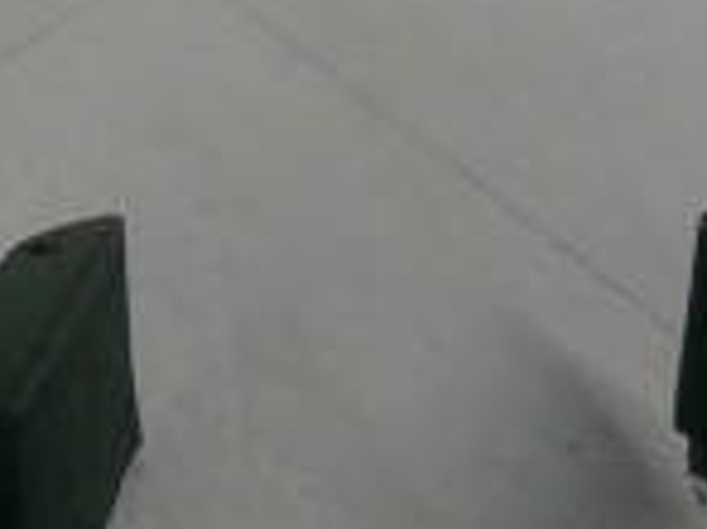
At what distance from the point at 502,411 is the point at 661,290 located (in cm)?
2.6

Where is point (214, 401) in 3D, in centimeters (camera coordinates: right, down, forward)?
(-1.5, 1.5, 11.5)

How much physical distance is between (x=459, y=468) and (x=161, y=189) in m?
0.049

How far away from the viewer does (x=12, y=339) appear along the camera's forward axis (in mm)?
72

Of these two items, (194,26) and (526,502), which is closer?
(526,502)

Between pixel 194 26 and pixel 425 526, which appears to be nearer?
pixel 425 526

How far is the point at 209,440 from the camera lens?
0.113m

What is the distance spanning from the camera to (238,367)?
0.117 m

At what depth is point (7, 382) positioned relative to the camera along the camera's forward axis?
6.7 centimetres

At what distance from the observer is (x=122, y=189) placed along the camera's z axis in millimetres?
128

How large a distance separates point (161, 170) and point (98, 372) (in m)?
0.051

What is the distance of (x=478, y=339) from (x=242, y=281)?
1.11 inches

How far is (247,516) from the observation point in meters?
0.109

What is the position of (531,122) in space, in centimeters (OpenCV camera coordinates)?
(2.3, -1.9, 13.9)

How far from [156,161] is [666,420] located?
0.068 metres

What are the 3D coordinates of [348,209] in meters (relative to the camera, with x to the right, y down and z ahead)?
(-0.001, -0.007, 0.129)

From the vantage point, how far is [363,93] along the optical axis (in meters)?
0.139

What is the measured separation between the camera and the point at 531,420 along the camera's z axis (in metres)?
0.118

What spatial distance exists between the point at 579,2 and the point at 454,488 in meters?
0.076

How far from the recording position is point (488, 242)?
0.129m
